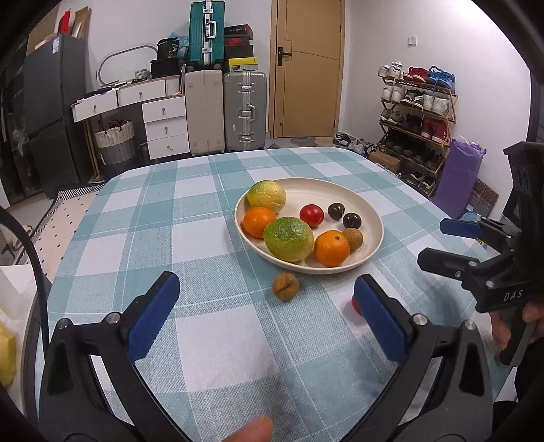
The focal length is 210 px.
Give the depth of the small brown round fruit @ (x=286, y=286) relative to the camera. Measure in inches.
8

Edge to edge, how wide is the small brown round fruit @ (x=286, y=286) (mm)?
28

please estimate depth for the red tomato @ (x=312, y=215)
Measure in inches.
11

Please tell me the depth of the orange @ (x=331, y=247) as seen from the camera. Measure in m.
0.22

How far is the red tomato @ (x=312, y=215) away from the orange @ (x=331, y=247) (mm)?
72

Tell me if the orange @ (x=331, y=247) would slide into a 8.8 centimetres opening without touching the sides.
Yes.

